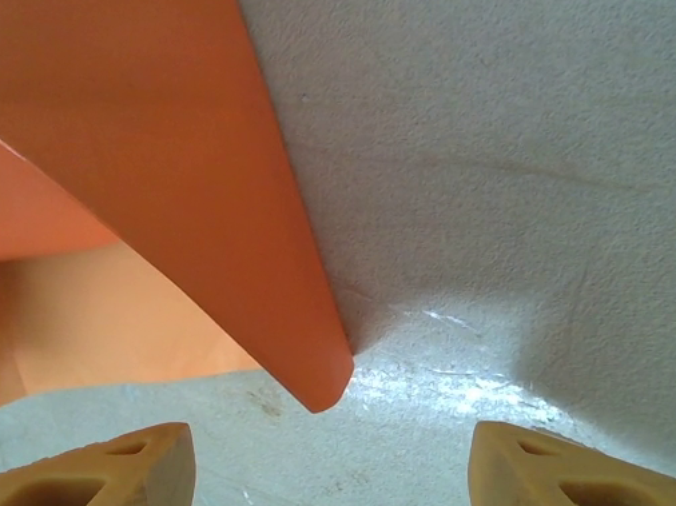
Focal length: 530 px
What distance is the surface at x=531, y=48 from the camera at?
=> 9 centimetres
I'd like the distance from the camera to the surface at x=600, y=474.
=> 7 centimetres
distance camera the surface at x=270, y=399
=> 14 centimetres
